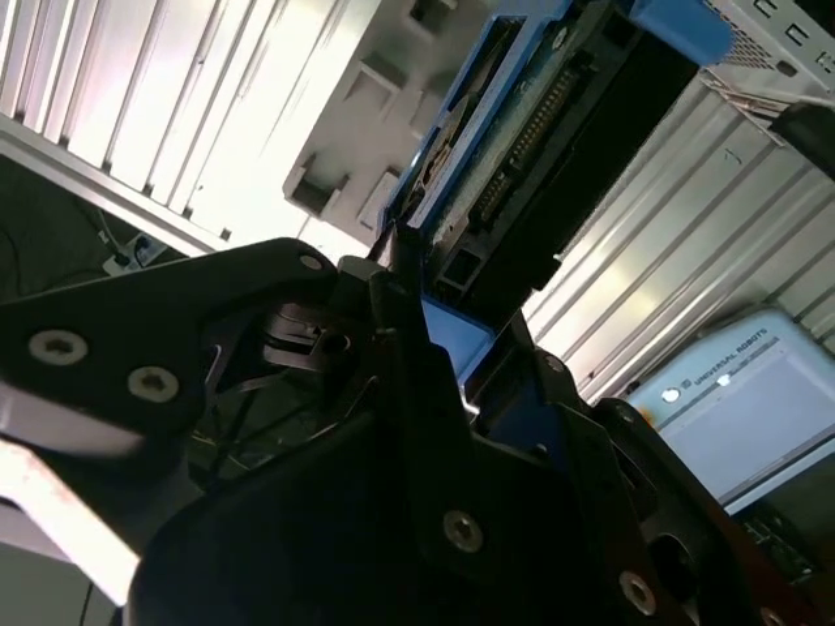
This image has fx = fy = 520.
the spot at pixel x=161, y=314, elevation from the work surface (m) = 0.392
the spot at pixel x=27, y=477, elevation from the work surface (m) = 0.416
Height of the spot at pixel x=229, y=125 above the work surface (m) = 0.000
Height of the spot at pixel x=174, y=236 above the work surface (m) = 0.000
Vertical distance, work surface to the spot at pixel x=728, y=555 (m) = 0.400
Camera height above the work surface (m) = 0.460
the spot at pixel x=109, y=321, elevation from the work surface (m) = 0.397
